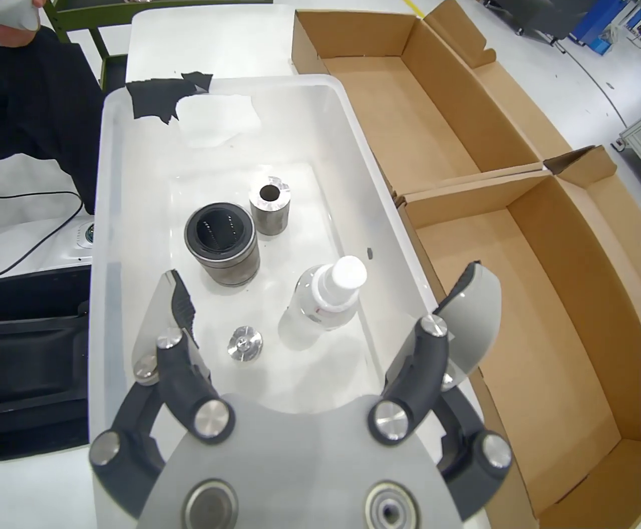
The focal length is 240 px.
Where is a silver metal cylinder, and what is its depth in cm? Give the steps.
Location: (270, 195)
Edge pixels: (269, 176), (269, 235)
Apparent span = 235 - 176 = 59 px
Actual span ≈ 5.8 cm
Depth = focal length · actual span / apparent span = 240 · 5.8 / 59 = 23.6 cm
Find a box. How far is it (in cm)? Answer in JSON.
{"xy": [432, 125], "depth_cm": 35.0}
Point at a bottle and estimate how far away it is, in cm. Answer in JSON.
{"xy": [341, 280], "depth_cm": 10.3}
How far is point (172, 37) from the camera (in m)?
0.37
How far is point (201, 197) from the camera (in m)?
0.26
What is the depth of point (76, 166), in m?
0.45
